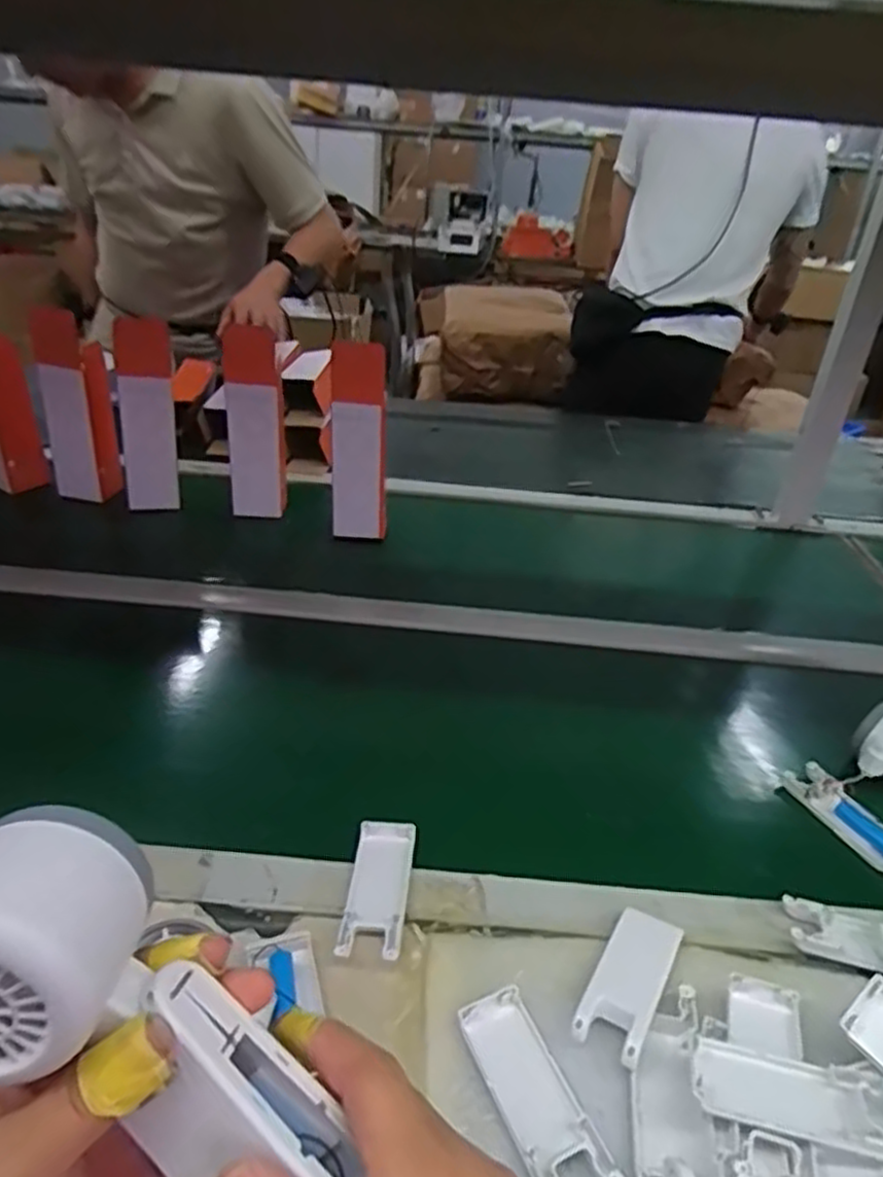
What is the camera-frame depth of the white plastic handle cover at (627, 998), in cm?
45.0
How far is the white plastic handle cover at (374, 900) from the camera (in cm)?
50.2
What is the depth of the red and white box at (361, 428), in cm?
91.0
